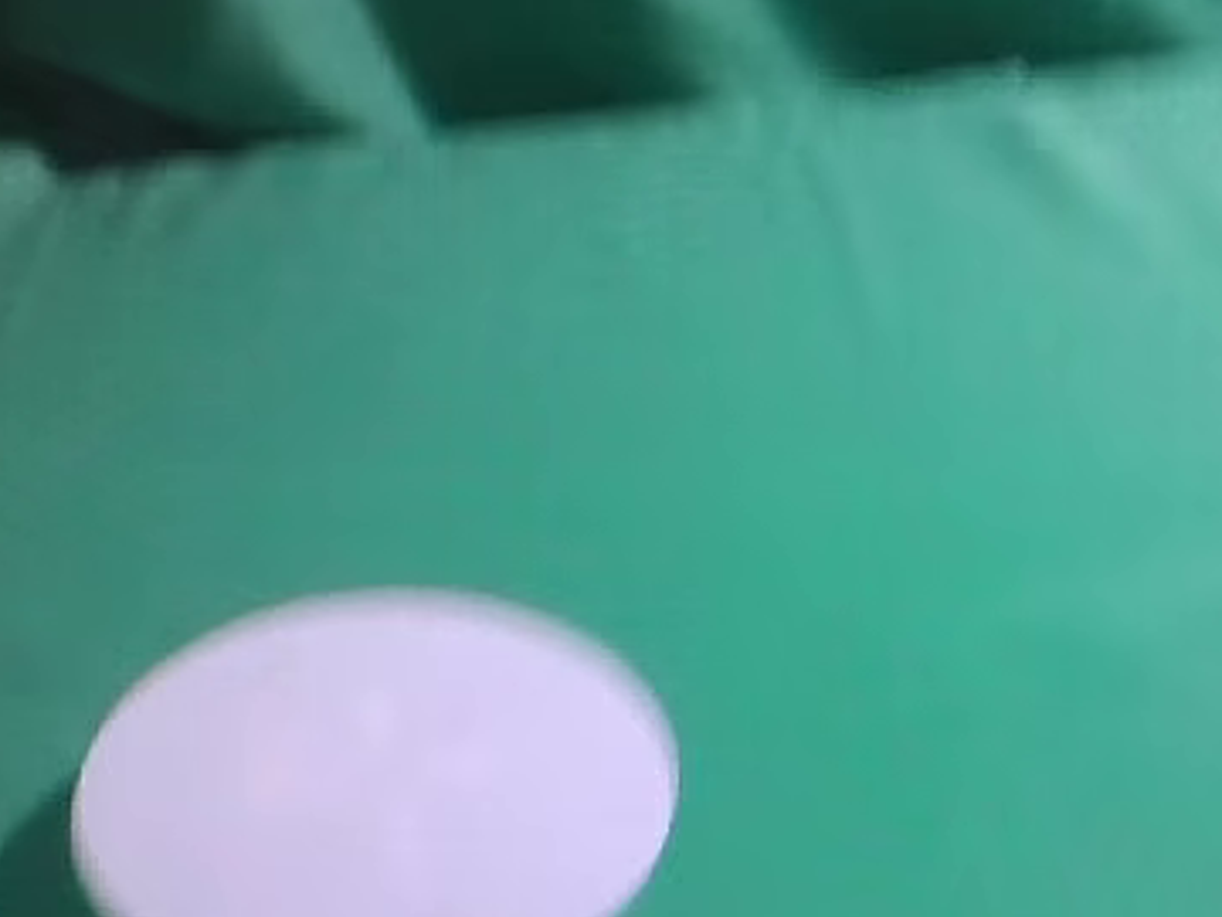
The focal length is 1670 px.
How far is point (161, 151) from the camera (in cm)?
66.7
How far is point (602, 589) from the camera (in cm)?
41.8
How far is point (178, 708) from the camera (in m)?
0.357
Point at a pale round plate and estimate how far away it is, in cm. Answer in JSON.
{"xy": [378, 799], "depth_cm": 34.3}
